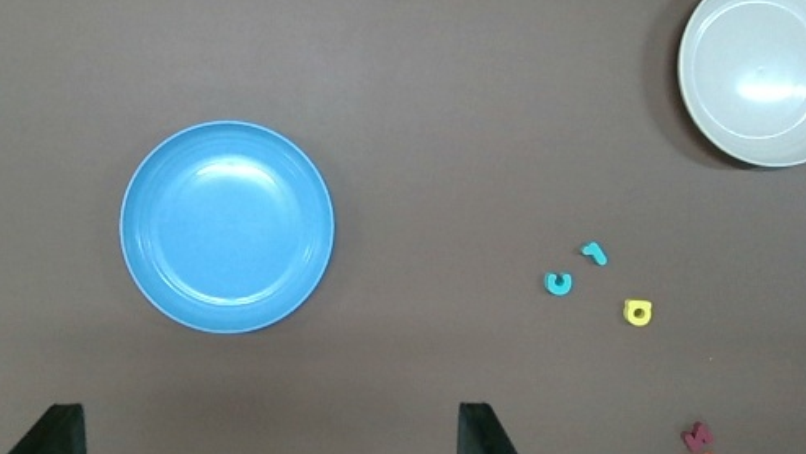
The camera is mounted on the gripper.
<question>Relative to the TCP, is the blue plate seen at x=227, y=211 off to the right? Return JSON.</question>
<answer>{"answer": false}</answer>
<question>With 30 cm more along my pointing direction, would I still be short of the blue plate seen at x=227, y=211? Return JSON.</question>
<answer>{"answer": true}</answer>
